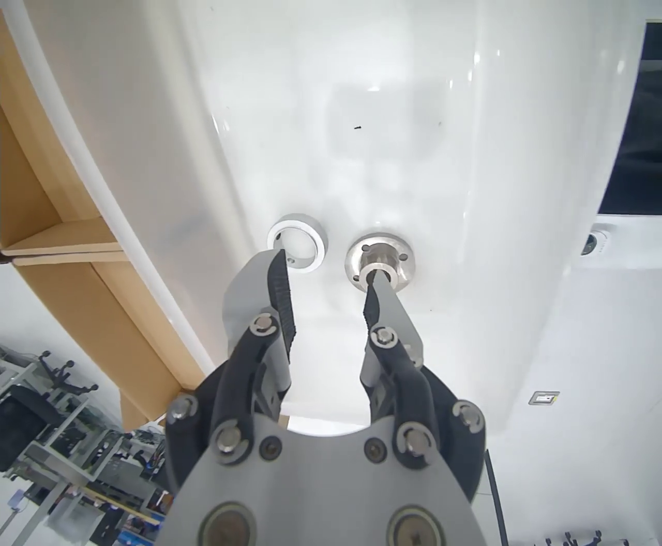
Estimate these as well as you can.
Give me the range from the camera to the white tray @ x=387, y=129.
About 15.3 centimeters.

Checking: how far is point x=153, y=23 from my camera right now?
Close to 14.0 centimeters.

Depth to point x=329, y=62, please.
About 13.9 centimeters.

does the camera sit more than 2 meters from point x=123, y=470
Yes.

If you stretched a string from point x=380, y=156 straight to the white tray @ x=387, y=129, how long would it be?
Just about 1.6 centimeters.

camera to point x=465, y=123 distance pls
It's 14.3 centimeters away.

